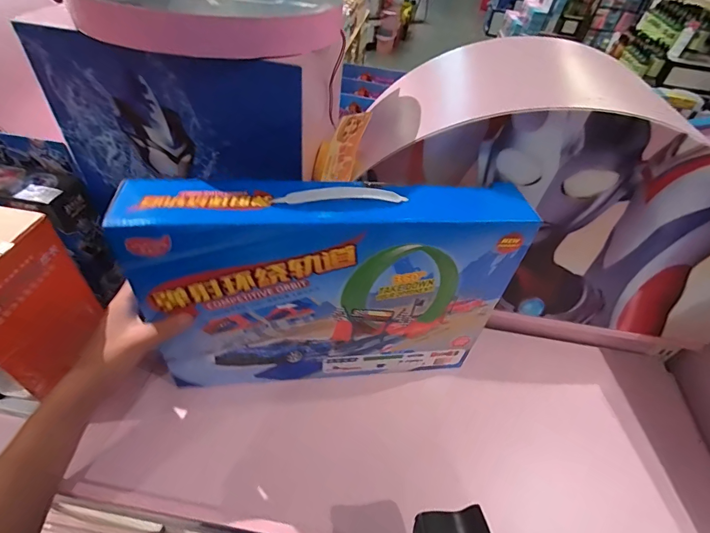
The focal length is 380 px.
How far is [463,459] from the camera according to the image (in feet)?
1.65

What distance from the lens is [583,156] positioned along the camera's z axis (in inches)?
15.72

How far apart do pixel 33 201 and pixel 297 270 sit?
1.105ft

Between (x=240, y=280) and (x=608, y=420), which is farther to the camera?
(x=608, y=420)

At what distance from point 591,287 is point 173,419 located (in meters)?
0.57

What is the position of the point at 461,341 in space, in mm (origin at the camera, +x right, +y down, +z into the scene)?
(145, 102, 522)

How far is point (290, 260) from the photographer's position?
1.213 feet

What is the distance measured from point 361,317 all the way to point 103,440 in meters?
0.34

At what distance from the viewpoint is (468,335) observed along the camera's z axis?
51.4 cm

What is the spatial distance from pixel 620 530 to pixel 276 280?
1.599ft

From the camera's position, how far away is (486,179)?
427 mm

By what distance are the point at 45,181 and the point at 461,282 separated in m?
0.52

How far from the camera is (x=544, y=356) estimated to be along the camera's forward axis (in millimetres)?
592

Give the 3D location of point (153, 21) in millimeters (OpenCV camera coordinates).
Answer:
(-179, -217, 340)

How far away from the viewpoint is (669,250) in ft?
1.51

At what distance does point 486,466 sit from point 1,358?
55.5 cm

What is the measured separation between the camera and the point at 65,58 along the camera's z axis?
40.1 cm

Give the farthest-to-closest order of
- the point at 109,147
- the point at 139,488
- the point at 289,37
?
1. the point at 109,147
2. the point at 139,488
3. the point at 289,37

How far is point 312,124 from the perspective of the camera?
1.583 feet

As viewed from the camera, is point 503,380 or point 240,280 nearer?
point 240,280

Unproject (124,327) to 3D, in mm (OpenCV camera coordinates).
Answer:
(-237, 63, 396)

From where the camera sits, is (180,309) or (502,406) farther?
(502,406)

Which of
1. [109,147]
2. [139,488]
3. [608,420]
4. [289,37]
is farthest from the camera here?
[608,420]
